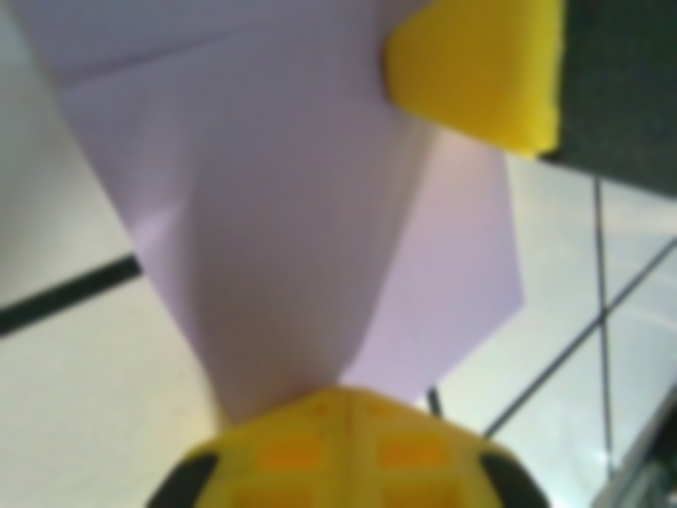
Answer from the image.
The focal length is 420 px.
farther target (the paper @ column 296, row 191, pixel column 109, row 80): the paper @ column 296, row 191
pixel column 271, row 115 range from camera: 7.8 cm
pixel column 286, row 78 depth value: 7.9 cm
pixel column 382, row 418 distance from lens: 7.6 cm
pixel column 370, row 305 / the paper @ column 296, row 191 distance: 3.4 cm
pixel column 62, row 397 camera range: 6.6 cm
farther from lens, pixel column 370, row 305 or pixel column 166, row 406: pixel column 370, row 305
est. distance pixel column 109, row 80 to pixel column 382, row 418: 7.2 cm
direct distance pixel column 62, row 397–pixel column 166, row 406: 1.7 cm
